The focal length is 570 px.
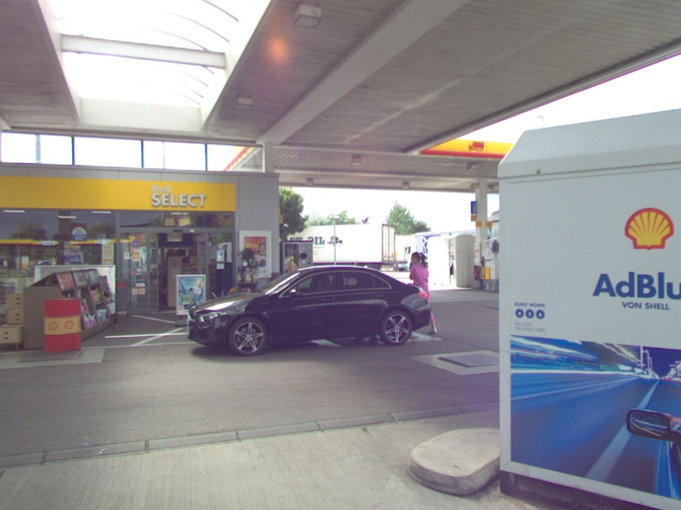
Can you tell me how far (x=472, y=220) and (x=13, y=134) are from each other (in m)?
18.3

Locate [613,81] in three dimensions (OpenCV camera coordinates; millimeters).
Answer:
(1553, -957, 3221)

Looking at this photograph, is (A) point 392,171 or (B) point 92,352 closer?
(B) point 92,352

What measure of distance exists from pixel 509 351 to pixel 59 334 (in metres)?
7.65

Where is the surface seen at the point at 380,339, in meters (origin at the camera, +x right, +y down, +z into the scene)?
(0.79, 1.60, 11.12)

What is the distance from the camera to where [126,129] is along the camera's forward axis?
15439 mm

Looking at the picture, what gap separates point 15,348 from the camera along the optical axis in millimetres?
10534

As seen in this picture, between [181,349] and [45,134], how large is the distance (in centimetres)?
876

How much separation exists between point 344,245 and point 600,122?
137 feet

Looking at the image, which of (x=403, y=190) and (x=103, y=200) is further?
(x=403, y=190)

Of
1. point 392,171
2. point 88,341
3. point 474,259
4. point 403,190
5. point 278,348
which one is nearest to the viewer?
point 278,348

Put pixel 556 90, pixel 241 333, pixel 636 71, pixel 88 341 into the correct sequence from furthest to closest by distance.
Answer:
pixel 88 341 > pixel 241 333 > pixel 556 90 > pixel 636 71

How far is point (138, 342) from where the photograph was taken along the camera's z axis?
1131 centimetres

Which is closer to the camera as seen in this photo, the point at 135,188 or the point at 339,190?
the point at 135,188

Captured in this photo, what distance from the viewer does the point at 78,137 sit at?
16.0 meters

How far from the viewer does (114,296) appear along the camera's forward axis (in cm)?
1499

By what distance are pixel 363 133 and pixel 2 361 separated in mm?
10715

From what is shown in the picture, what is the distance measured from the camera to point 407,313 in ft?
35.2

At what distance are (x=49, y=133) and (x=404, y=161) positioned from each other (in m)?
11.8

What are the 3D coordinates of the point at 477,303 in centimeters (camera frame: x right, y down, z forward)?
(451, 156, 1871)

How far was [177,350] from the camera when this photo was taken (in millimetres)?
10481

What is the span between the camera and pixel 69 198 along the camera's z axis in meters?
15.5

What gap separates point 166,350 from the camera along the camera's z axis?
10391mm
